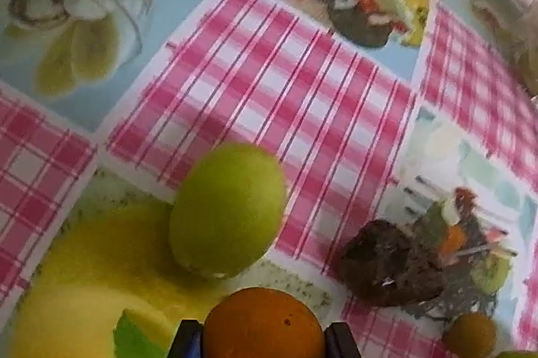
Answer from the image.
### Grasp planning: width of the green fruit at <230, 203>?
A: 3.8cm
B: 8.1cm
C: 1.8cm
A

### Judging from the image, how far is the orange at <261, 340> from the green fruit at <230, 203>?
A: 5.1cm
B: 2.4cm
C: 0.5cm
D: 1.1cm
A

### Camera-to-orange at <261, 340> range?
A: 10.6cm
B: 15.7cm
A

